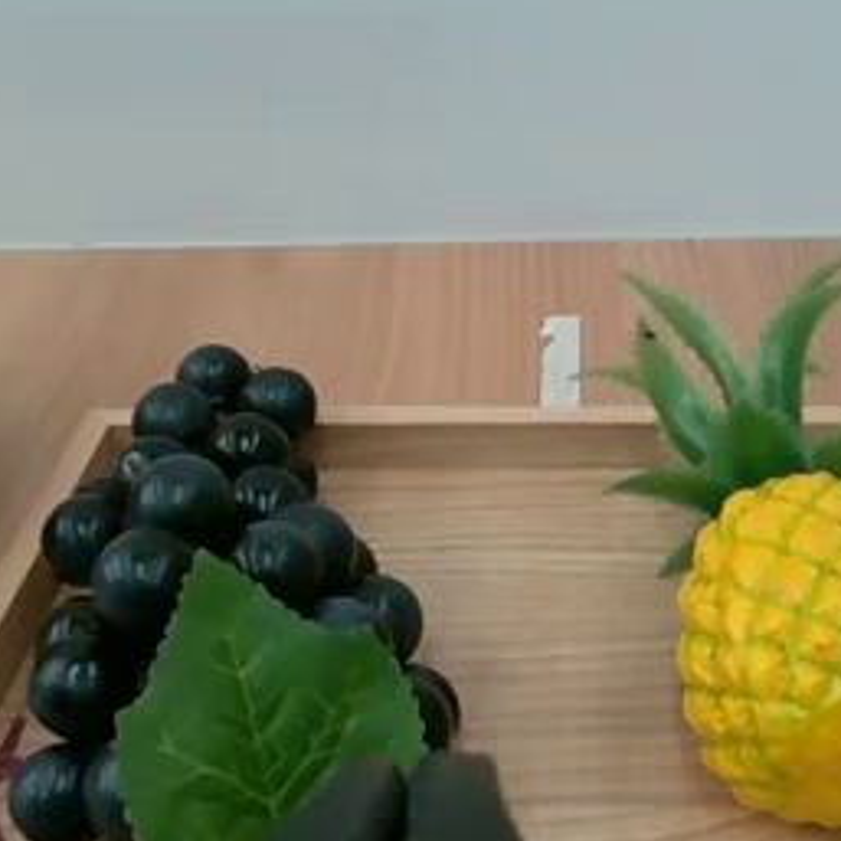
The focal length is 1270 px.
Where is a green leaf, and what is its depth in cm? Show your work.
Pixel: (263, 698)
Endpoints: (121, 768), (364, 628)
Size in the image = √((364 - 121)² + (768 - 628)²) = 280 px
Real size ≈ 4.7 cm
Depth = focal length · real size / size in the image = 1270 · 4.7 / 280 = 21.3 cm
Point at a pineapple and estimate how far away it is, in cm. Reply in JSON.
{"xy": [836, 672], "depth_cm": 21.8}
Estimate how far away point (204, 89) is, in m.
0.451
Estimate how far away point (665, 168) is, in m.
0.466
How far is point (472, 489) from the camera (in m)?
0.342
